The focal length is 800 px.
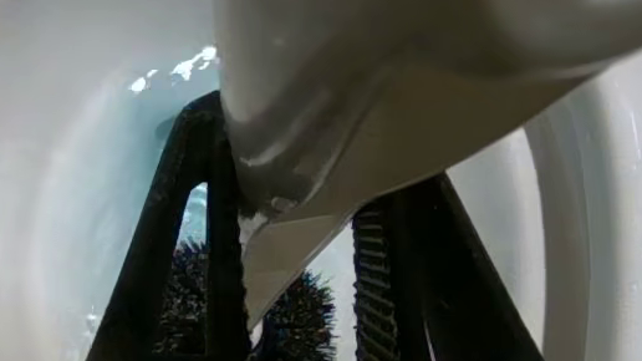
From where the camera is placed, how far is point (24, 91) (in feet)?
1.200

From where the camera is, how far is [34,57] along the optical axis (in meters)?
0.362

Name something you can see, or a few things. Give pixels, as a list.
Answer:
- bristly toilet brush [286, 334]

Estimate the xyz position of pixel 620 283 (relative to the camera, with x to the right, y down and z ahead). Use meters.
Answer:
(0.101, 0.035, 0.290)

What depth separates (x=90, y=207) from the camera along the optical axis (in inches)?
15.55

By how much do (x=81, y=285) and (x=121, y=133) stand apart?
80 millimetres

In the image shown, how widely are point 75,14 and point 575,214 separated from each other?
0.231m

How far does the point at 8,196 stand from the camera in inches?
14.48

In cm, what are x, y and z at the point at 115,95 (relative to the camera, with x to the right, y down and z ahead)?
(-10.5, -4.3, 39.6)

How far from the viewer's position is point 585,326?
305 millimetres

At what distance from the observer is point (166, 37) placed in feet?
1.260

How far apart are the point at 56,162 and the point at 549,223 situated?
0.749ft

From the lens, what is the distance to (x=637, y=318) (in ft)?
0.934

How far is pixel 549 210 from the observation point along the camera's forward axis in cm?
33.1
